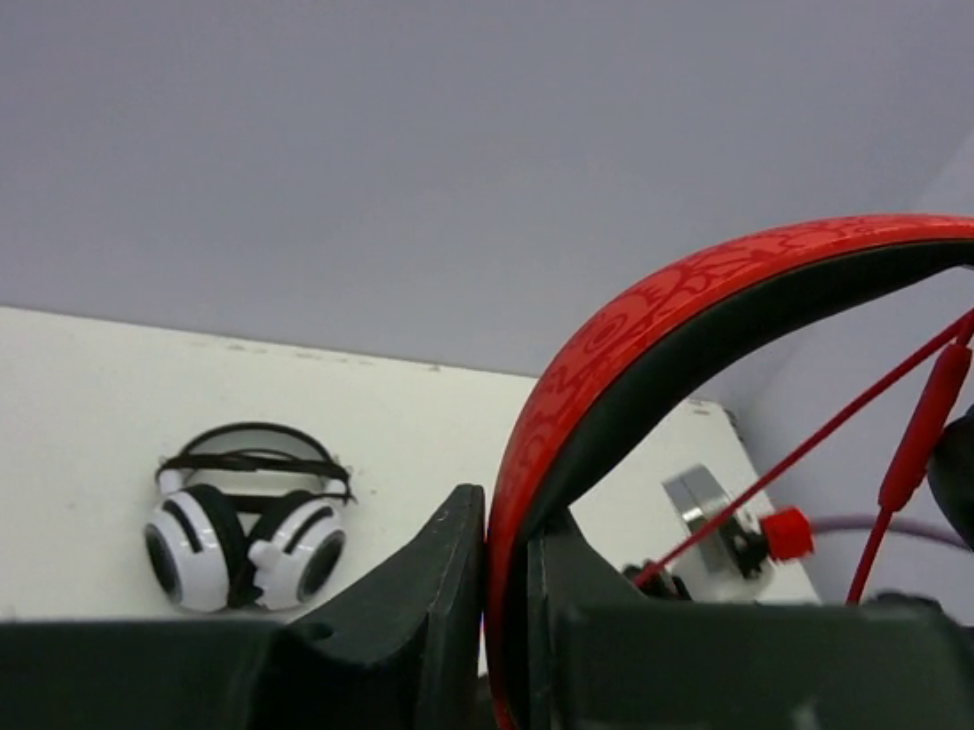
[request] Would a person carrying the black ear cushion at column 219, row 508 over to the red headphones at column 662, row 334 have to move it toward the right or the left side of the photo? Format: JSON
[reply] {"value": "right"}
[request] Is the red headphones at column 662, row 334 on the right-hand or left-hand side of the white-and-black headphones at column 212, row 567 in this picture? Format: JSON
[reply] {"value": "right"}
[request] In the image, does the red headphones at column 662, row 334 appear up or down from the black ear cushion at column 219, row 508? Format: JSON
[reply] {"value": "up"}
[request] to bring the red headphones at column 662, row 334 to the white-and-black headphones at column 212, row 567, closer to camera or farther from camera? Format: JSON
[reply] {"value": "farther"}
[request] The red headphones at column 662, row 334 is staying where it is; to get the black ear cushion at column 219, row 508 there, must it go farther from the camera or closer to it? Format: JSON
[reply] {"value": "closer"}
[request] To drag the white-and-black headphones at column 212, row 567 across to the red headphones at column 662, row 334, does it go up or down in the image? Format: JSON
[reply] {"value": "up"}
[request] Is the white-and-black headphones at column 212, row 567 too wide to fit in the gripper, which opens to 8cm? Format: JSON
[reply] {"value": true}
